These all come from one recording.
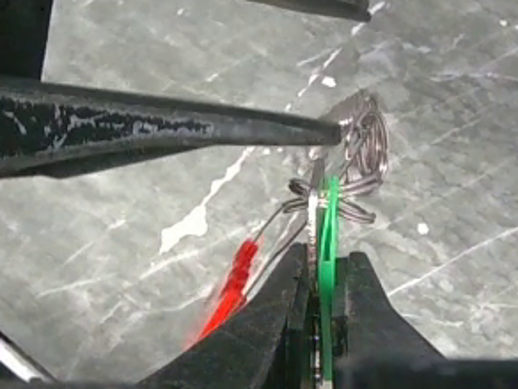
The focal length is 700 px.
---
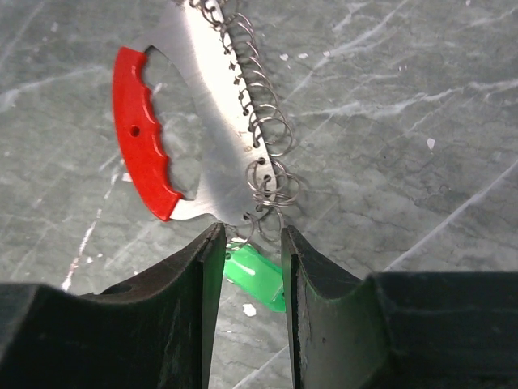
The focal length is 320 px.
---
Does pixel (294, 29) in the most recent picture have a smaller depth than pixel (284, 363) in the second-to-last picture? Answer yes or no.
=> no
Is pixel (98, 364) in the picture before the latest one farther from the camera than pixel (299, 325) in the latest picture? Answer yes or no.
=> yes
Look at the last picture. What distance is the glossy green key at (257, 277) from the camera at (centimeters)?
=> about 17.6 cm
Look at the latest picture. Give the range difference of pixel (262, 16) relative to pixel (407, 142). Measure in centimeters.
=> about 2.5 cm
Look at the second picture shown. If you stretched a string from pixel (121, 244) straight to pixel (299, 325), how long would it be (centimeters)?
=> about 14.8 cm
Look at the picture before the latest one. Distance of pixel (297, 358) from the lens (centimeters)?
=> about 9.1 cm
